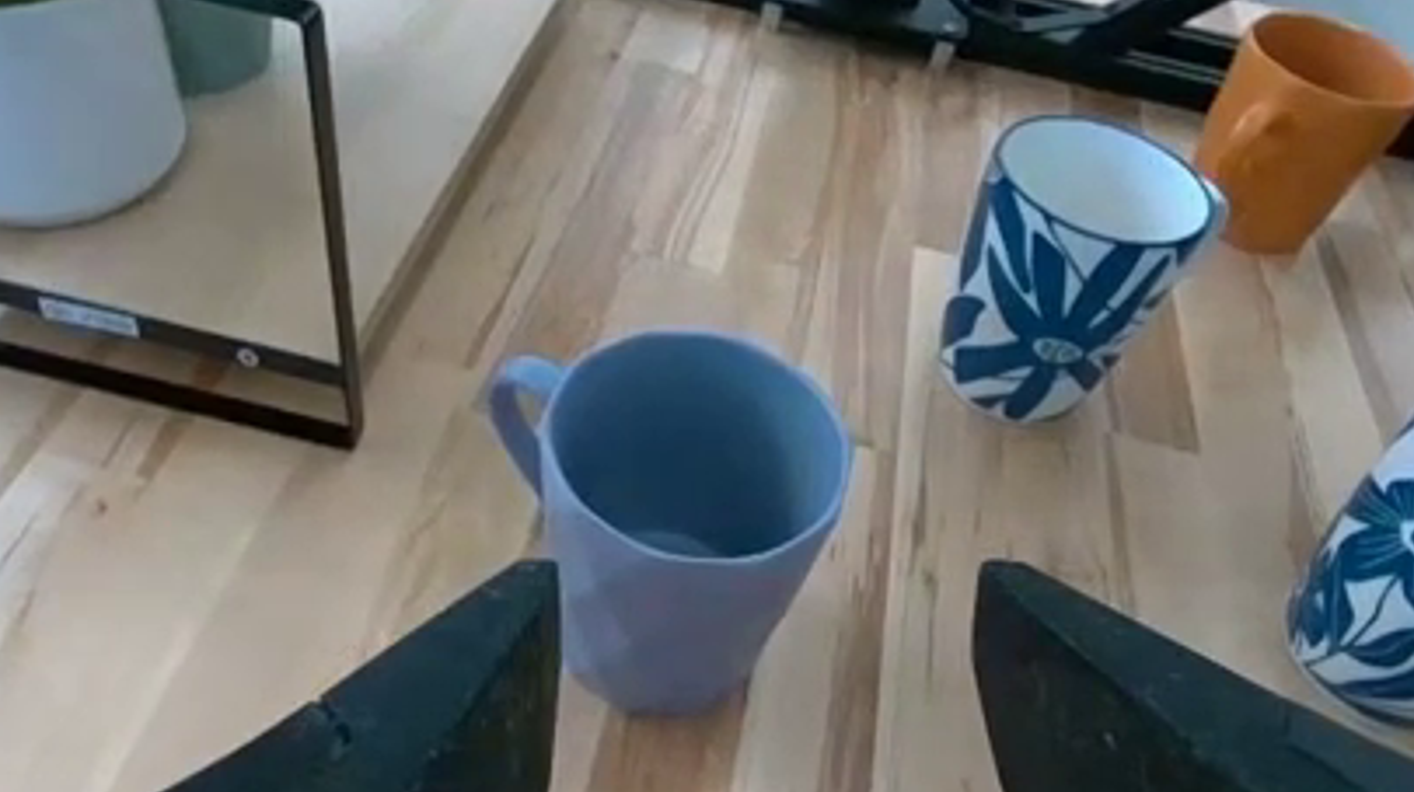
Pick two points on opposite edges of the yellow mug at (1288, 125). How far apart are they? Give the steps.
Physical size ≈ 8.3 cm
Edge pixels: (1230, 73), (1353, 182)
Size in the image = sqrt((1353 - 1230)^2 + (182 - 73)^2) = 164 px
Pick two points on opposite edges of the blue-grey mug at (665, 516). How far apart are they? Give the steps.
Physical size ≈ 8.9 cm
Edge pixels: (551, 551), (851, 459)
Size in the image = sqrt((851 - 551)^2 + (551 - 459)^2) = 314 px
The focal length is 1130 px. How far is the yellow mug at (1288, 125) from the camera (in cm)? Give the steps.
Distance from the camera = focal length * physical size / size in the image = 1130 * 8.3 / 164 = 57.2 cm
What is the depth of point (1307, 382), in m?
0.54
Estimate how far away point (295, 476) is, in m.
0.41
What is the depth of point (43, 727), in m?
0.34
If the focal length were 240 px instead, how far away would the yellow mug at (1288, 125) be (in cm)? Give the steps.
Distance from the camera = focal length * physical size / size in the image = 240 * 8.3 / 164 = 12.1 cm
